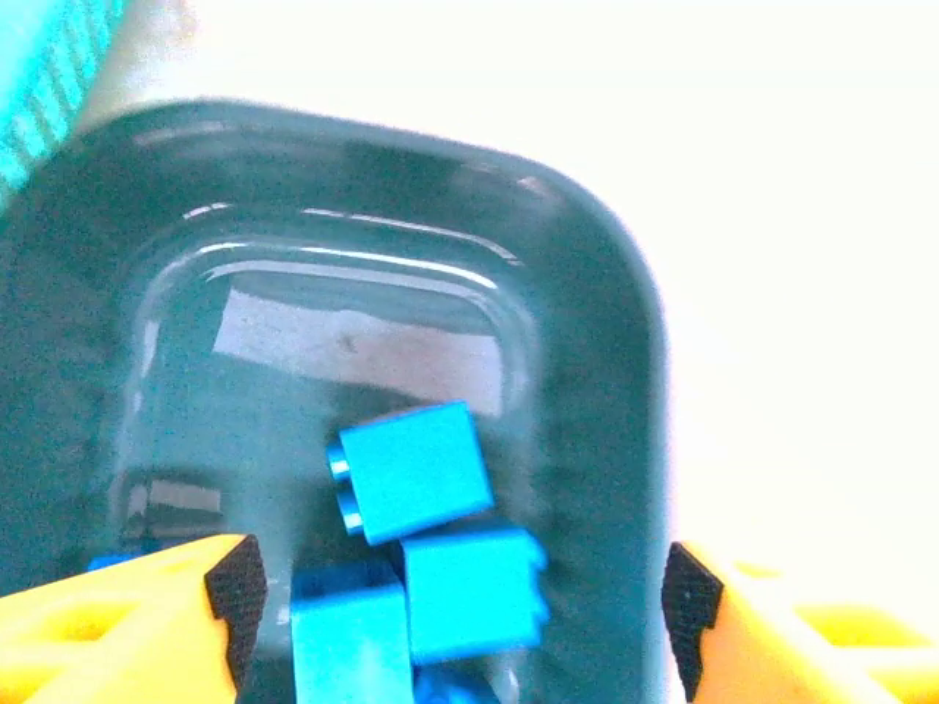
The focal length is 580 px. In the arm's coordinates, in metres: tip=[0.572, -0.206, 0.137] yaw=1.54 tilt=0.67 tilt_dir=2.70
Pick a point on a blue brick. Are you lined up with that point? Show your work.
Blue brick: at (408, 470)
Where the gripper would land if it went straight down: (384, 513)
Gap right in the picture ≈ 0.007 m
Gap up in the picture ≈ 0.012 m
Picture right, in the arm's axes = (cos(yaw), sin(yaw)) = (cos(1.54), sin(1.54)) = (0.031, 1.000)
Picture up, in the arm's axes = (-sin(yaw), cos(yaw)) = (-1.000, 0.031)
Move = gap right × picture right + gap up × picture up = 0.007 × (0.031, 1.000) + 0.012 × (-1.000, 0.031) = (-0.012, 0.007) m
Target = tip + move = (0.572, -0.206) + (-0.012, 0.007) = (0.560, -0.199) m
Length of the move = √((-0.012)² + 0.007²) = 0.014 m
Lined up (within 0.02 m)? 0.014 < 0.02, so yes
